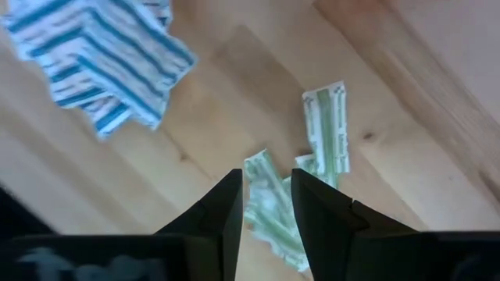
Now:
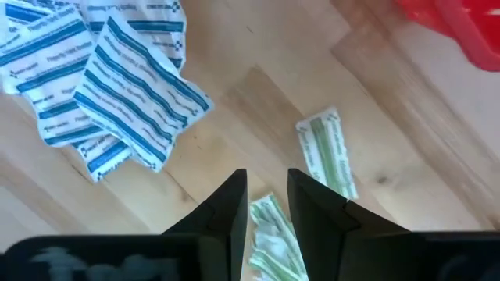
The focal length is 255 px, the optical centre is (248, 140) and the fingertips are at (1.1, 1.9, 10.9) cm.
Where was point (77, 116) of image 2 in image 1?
[82, 79]
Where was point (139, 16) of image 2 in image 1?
out of view
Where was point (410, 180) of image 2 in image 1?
[397, 136]
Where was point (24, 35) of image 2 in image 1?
[31, 3]
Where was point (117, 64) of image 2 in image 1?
[111, 25]
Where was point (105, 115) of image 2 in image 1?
[106, 76]
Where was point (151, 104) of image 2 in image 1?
[144, 62]
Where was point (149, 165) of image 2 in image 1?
[147, 124]
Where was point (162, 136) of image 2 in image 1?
[156, 94]
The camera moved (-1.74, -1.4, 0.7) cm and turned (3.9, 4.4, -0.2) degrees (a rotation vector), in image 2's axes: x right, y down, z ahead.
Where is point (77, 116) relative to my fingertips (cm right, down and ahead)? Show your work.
In image 1: (82, 79)
Lens distortion: small
With the camera's turn undone = (82, 79) rotated by (-3.9, -4.4, 0.2) degrees = (55, 94)
Shift in x = 55 - 77 = -22 px
Pixels from centre = 55 - 248 = -193 px
Depth = (focal length * move right - pixels from centre * move ahead) / shift = (255 * (-1.74) - (-193) * 0.7) / (-22) = (-443.7 - (-135.1)) / (-22) = -308.6 / (-22) = 14.0 cm
Right of the camera = (x - centre x) * depth / focal length = (77 - 248) * 14.0 / 255 = -9.4 cm
Down from the camera = (y - centre y) * depth / focal length = (116 - 140) * 14.0 / 255 = -1.3 cm
From the fingertips = (right, down, depth) - fingertips = (-9.4, -1.3, 14.0) - (1.1, 1.9, 10.9) = (-10.5, -3.2, 3.1) cm
Between the fingers? no
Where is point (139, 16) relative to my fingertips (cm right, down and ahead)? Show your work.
In image 1: out of view, so can't triangulate
Depth by eye: about 11.2 cm
Right of the camera = (x - centre x) * depth / focal length = (139 - 248) * 11.2 / 255 = -4.8 cm
Down from the camera = (y - centre y) * depth / focal length = (16 - 140) * 11.2 / 255 = -5.4 cm
From the fingertips = (right, down, depth) - fingertips = (-4.8, -5.4, 11.2) - (1.1, 1.9, 10.9) = (-5.9, -7.3, 0.3) cm
Between the fingers? no
